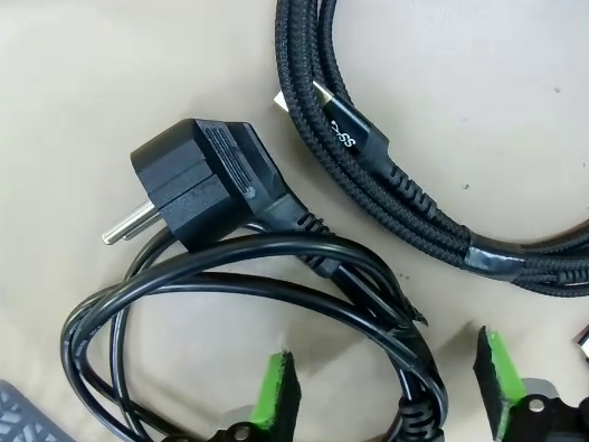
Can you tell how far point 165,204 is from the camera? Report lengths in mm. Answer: Point 165,204 sits 105 millimetres from the camera.
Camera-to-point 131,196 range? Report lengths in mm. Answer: The distance between the lens and point 131,196 is 144 millimetres.
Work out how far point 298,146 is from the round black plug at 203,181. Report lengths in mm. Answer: From point 298,146 to the round black plug at 203,181 it is 37 millimetres.
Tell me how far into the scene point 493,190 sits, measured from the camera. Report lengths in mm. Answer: Point 493,190 sits 122 millimetres from the camera.
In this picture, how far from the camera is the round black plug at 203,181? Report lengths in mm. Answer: The z-distance from the camera to the round black plug at 203,181 is 105 millimetres.
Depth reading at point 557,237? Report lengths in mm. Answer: The range from the camera to point 557,237 is 121 millimetres.
